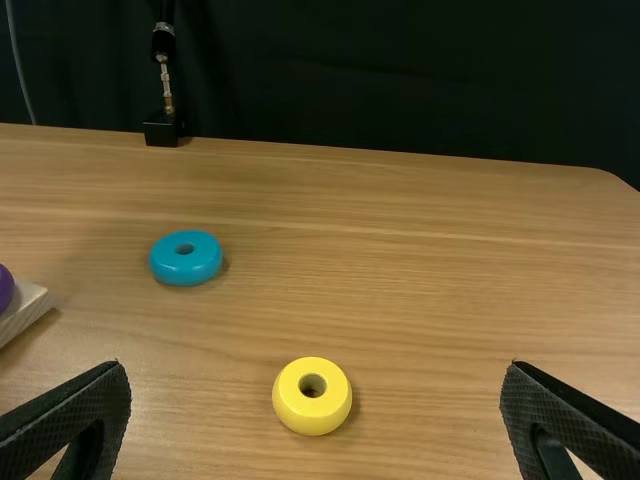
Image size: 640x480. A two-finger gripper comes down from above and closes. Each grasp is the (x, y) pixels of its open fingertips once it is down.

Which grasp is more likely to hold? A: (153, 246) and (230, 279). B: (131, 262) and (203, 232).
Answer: A

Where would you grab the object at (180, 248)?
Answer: [[137, 271], [233, 256]]

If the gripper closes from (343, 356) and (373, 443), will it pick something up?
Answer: No

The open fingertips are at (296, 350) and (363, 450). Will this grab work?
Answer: Yes

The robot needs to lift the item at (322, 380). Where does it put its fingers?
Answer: [[256, 396], [366, 410]]

